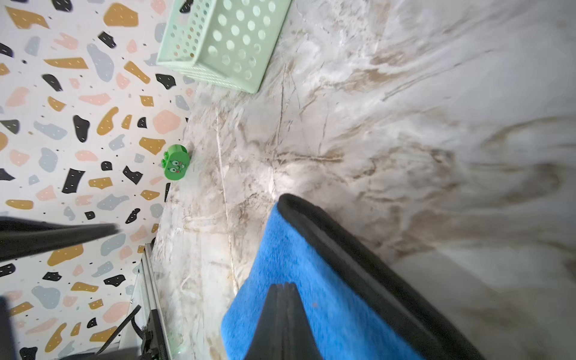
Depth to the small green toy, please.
About 0.394 m.
